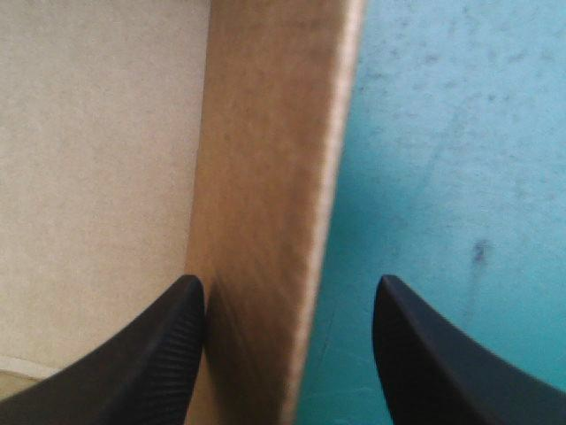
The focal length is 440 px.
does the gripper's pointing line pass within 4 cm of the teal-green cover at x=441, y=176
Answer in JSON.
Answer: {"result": false}
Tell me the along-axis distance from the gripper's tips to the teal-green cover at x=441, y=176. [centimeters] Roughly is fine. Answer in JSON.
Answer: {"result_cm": 6}
